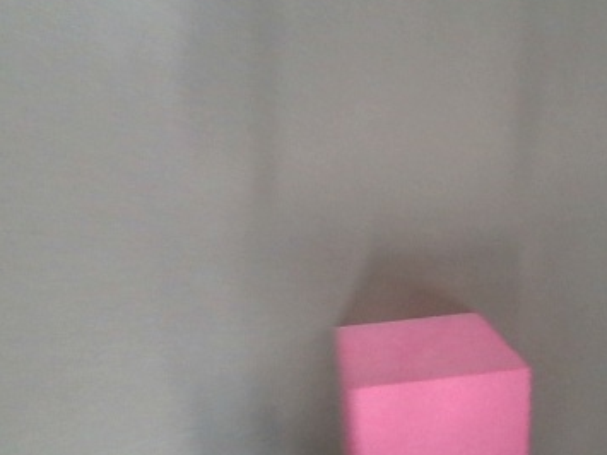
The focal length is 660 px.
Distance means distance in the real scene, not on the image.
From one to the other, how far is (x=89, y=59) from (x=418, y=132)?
4.76 inches

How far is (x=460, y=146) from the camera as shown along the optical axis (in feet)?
0.83

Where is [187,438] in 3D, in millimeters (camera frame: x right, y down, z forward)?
(-46, 85, 269)

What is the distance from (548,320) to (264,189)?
0.427 ft

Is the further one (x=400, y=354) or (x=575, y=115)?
(x=575, y=115)

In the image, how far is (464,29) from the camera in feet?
0.81

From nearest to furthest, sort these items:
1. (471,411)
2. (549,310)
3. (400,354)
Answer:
(471,411), (400,354), (549,310)

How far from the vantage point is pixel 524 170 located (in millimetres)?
256

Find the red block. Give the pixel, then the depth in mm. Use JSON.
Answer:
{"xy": [433, 425], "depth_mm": 205}

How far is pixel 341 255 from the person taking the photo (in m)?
0.26

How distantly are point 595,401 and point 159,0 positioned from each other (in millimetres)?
240

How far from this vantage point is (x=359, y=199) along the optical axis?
0.843ft

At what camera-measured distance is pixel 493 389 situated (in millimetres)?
205

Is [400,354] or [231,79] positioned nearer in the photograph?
[400,354]

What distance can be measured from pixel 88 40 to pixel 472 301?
0.17 meters

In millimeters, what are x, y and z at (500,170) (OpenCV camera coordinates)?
(78, -23, 256)

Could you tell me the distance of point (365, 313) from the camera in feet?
0.87

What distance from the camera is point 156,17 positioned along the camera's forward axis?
24.3cm
